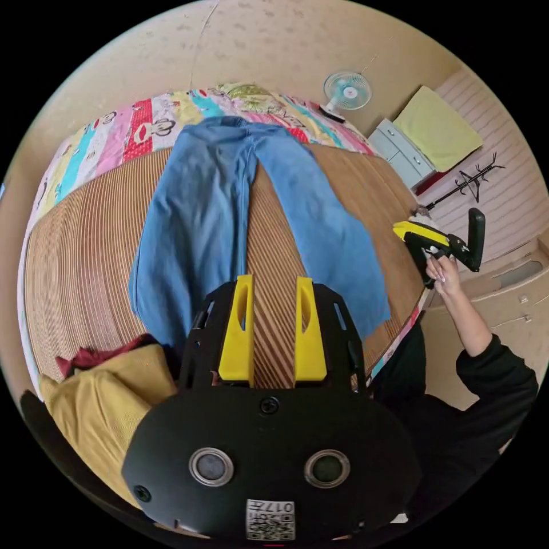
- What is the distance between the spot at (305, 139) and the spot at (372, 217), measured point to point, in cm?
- Approx. 44.0 cm.
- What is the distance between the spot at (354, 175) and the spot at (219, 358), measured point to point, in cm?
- Approx. 78.2 cm.
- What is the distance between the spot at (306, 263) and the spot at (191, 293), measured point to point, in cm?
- Approx. 23.1 cm.
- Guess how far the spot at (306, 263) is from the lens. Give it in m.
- Approx. 0.338 m.
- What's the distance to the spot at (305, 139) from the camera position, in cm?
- Approx. 53.3 cm.
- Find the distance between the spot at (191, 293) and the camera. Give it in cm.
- Approx. 24.6 cm.
